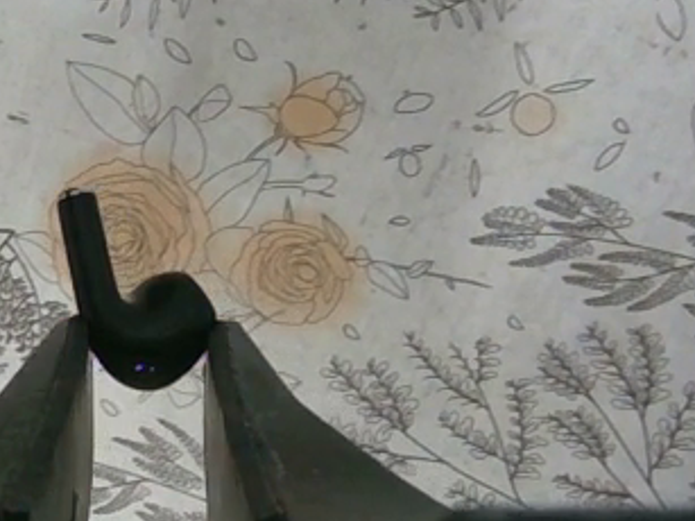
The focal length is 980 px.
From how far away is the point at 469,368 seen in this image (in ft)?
0.803

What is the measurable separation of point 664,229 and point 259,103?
94 mm

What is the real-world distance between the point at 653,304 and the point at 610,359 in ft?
0.052

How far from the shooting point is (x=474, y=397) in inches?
9.72

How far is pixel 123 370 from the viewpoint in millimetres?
139

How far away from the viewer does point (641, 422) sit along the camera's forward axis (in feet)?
0.813

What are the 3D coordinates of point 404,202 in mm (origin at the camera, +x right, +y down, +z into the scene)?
(12, -14, 233)

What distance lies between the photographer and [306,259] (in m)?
0.237

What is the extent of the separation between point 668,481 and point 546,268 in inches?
2.39

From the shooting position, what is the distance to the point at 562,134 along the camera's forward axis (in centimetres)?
22.7

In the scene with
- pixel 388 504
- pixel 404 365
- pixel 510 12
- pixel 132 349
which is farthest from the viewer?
pixel 404 365

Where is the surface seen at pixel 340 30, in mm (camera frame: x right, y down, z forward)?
(-2, -51, 221)

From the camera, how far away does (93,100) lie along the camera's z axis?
0.226 m

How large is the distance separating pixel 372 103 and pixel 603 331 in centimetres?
7.5

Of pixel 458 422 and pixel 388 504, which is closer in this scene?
pixel 388 504

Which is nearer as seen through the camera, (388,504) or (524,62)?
(388,504)

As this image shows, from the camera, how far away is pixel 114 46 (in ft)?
0.729

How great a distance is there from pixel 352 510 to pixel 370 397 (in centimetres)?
17.0

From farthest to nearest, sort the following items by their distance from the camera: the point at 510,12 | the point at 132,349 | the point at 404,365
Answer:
the point at 404,365
the point at 510,12
the point at 132,349

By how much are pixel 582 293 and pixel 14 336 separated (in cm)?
13.9

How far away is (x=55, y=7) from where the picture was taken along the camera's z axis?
0.219m

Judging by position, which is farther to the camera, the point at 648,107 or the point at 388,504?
the point at 648,107

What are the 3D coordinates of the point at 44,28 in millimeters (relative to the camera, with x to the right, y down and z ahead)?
(-71, -55, 221)
